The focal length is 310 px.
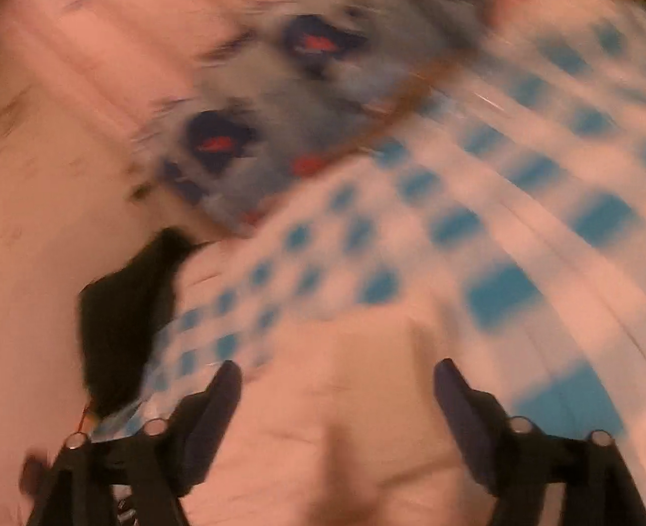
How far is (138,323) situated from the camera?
65.0cm

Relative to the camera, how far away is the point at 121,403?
0.577m

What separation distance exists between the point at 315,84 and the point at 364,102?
0.125m

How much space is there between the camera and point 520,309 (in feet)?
0.531

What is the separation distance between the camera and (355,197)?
422mm

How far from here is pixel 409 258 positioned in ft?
0.955

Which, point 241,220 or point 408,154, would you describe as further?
point 241,220

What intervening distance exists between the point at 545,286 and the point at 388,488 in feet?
0.504

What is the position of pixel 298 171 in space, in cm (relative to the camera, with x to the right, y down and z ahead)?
(-6.2, -22.7, 73.7)

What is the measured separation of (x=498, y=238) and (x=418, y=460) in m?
0.175

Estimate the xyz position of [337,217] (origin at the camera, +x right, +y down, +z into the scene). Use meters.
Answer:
(0.021, -0.065, 0.436)

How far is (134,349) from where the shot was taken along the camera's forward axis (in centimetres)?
64.1

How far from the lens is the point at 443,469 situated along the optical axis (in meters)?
0.119

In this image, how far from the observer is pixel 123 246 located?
0.945 m

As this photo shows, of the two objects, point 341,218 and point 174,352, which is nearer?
point 341,218

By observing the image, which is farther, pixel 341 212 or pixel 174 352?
pixel 174 352

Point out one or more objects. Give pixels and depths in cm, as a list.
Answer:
- checked sheet (586,251): 14.3 cm
- whale curtain (276,117): 66.1 cm
- cream jacket (361,451): 16.3 cm
- black clothing (123,322): 65.2 cm

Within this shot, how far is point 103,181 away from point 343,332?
1.073 metres
